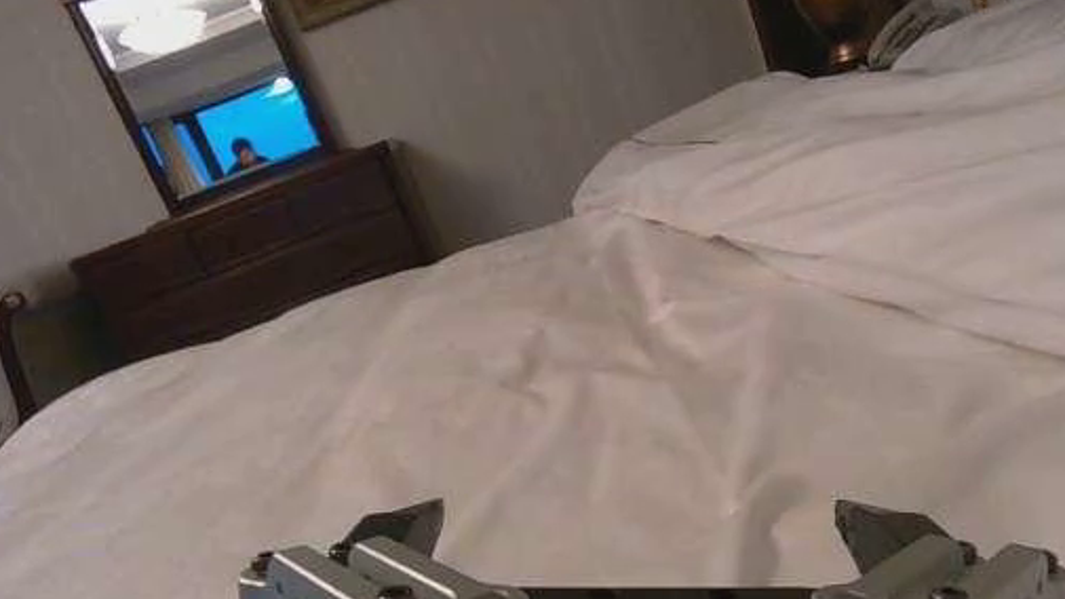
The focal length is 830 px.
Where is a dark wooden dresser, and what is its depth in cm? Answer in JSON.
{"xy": [327, 226], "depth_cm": 285.2}
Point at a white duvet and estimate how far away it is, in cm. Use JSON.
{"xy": [633, 399], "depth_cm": 53.6}
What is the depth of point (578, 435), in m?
0.515
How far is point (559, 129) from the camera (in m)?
3.362
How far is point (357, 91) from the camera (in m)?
3.215
